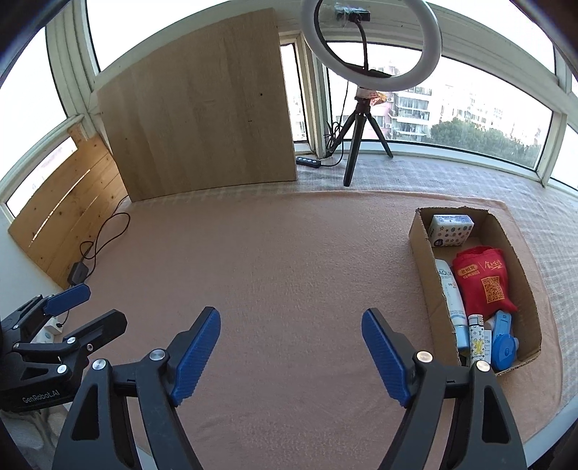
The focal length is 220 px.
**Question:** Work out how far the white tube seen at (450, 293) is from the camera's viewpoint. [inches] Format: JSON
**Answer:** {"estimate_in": 9}

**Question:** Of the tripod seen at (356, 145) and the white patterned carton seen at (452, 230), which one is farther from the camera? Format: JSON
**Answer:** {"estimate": "tripod"}

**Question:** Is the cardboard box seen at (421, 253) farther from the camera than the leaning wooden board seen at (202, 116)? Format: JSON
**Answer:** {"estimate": false}

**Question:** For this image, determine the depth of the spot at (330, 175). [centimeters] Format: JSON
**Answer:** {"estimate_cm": 49}

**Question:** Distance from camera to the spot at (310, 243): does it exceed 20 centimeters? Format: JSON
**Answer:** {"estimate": true}

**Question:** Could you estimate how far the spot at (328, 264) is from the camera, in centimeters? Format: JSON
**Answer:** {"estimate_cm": 34}

